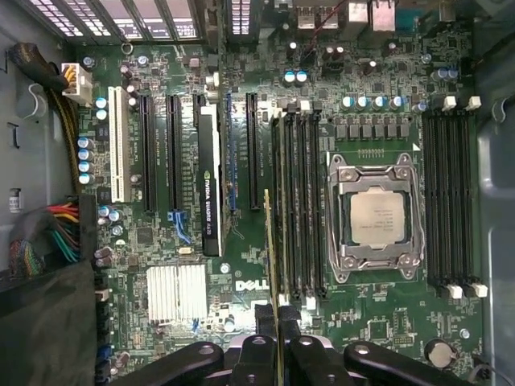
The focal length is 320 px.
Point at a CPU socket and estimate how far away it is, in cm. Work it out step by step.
Position in the image: (372, 201)
Edge pixels: (371, 165), (376, 268)
Size in the image = sqrt((376 - 371)^2 + (268 - 165)^2) = 103 px
Actual size ≈ 8.2 cm
Depth = focal length * actual size / size in the image = 320 * 8.2 / 103 = 25.5 cm
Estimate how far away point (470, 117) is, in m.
0.260
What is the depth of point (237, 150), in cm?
25.3
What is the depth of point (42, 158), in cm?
21.2
